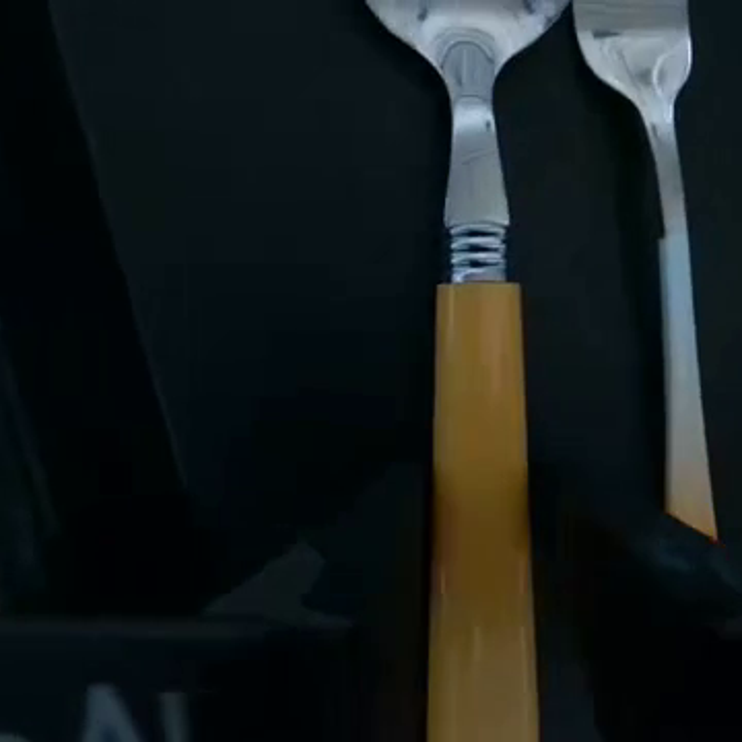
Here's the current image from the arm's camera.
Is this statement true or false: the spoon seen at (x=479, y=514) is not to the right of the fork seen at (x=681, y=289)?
True.
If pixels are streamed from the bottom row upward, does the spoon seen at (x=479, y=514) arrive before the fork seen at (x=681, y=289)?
Yes.
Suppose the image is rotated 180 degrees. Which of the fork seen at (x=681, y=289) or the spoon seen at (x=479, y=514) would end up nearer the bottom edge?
The fork.
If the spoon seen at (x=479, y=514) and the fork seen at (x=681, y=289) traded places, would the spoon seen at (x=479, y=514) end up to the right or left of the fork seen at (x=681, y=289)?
Right.
